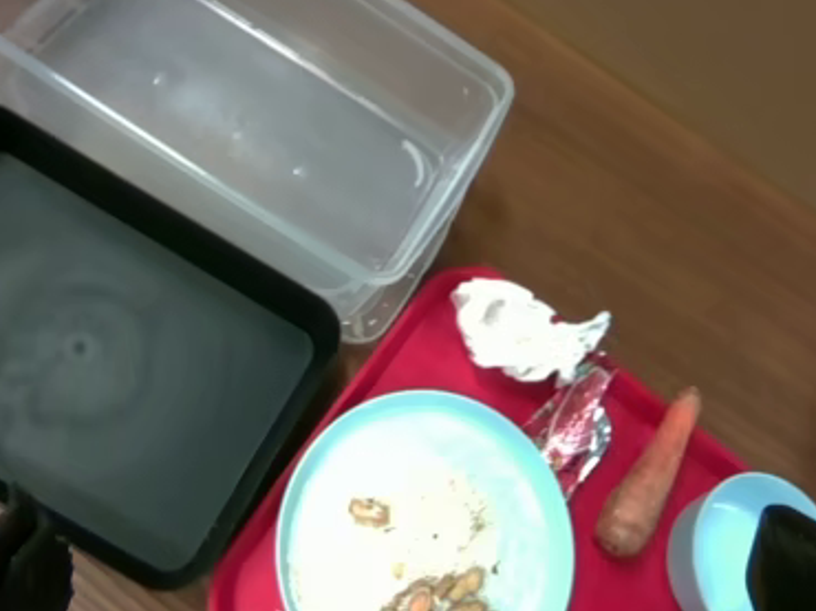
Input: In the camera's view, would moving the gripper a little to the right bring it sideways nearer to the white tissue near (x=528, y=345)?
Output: yes
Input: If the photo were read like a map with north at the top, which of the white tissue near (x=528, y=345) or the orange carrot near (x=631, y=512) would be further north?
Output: the white tissue
